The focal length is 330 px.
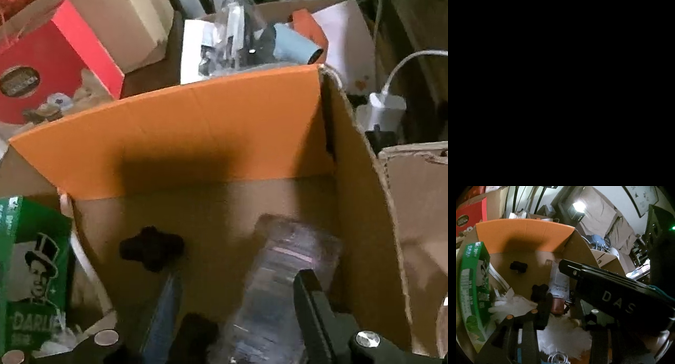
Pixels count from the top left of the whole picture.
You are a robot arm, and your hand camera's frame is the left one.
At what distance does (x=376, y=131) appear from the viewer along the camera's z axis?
1.335ft

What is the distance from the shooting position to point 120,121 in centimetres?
19.4

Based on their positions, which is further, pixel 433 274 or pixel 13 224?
pixel 433 274

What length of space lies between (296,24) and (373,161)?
0.512 meters

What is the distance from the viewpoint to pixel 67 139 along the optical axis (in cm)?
21.0

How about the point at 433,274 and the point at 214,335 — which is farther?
the point at 433,274

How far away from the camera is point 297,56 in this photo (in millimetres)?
501

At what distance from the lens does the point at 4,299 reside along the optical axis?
0.159 metres

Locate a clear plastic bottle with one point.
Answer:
[271,306]

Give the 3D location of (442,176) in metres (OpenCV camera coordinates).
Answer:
(0.129, -0.004, 0.161)

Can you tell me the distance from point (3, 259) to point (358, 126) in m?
0.216

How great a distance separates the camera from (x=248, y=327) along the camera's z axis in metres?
0.157

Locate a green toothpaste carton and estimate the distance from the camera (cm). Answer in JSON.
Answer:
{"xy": [28, 280], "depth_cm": 17.9}

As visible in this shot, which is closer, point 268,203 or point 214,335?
point 214,335

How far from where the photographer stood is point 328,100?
16.4 cm

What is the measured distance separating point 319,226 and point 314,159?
43 millimetres

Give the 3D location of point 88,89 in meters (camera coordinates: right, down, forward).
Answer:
(-0.268, -0.182, 0.589)

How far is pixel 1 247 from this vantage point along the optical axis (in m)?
0.176

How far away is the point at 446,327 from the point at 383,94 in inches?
12.38

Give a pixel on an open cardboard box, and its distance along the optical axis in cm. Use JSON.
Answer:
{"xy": [192, 126], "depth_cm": 19.5}
